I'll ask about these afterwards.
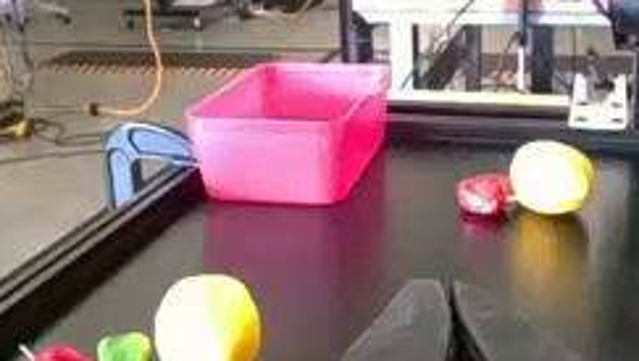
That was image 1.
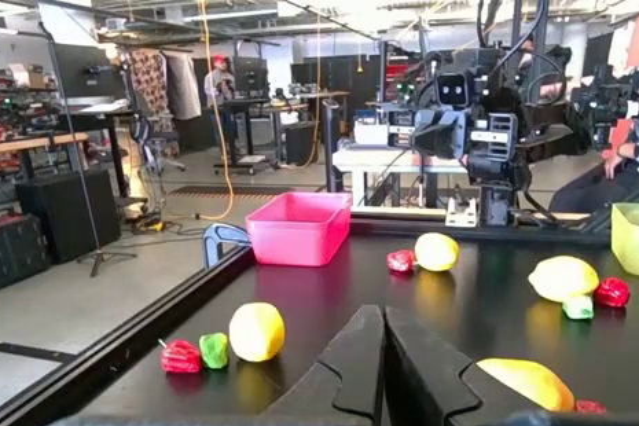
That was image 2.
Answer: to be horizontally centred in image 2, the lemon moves left.
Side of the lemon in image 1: right.
